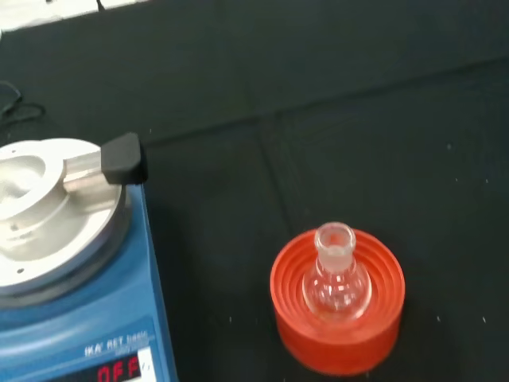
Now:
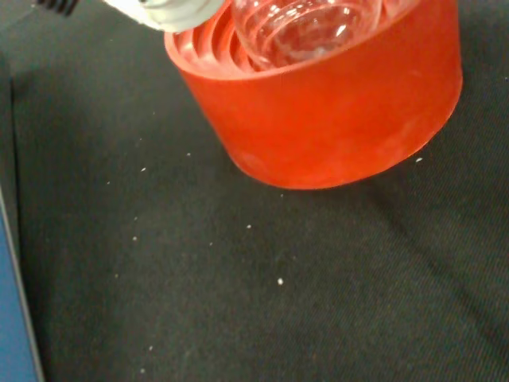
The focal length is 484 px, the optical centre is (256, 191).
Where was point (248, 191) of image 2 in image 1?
[285, 358]
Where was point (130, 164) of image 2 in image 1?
[223, 312]
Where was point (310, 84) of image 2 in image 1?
[332, 347]
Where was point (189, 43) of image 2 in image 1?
[279, 286]
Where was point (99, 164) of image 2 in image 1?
[204, 304]
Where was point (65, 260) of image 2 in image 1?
[185, 363]
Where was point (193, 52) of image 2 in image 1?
[281, 295]
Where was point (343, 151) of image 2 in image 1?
[336, 365]
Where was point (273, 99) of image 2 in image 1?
[315, 345]
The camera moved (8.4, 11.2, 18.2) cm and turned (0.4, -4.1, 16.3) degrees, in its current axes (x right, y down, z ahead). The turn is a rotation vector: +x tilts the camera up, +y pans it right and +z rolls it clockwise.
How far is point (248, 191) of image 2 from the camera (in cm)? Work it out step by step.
Same point in image 1: (285, 358)
Lens distortion: small
Corrected for the turn = (285, 358) rotated by (-0.4, 4.1, -16.3) degrees = (367, 344)
Parallax in y = 344 − 191 = 153 px
Pixels from centre = 344 − 191 = 153 px
Depth = (focal length × move down − pixels from centre × move ahead) ÷ parallax = (484 × 11.2 − 153 × 18.2) ÷ 153 = (5420.8 − 2784.6) ÷ 153 = 2636.2 ÷ 153 = 17.2 cm
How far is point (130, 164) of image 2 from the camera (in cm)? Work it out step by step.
Same point in image 1: (223, 312)
Lens distortion: small
Corrected for the turn = (223, 312) rotated by (-0.4, 4.1, -16.3) degrees = (293, 315)
Parallax in x = 293 − 130 = 163 px
Pixels from centre = 293 − 256 = 37 px
Depth = (focal length × move right − pixels from centre × move ahead) ÷ parallax = (484 × 8.4 − 37 × 18.2) ÷ 163 = (4065.6 − 673.4) ÷ 163 = 3392.2 ÷ 163 = 20.8 cm
